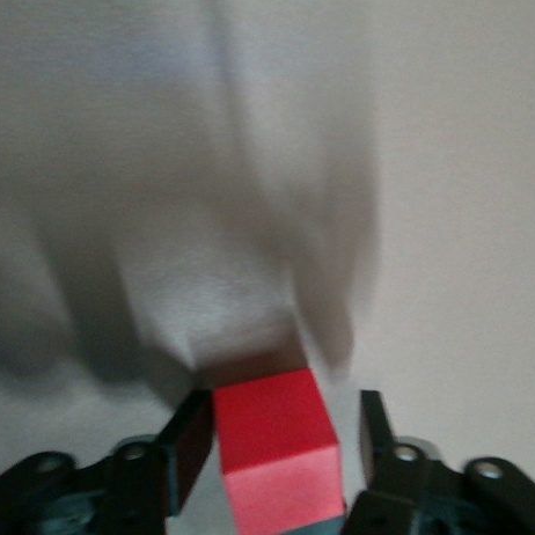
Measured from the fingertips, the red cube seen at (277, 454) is 41mm away.
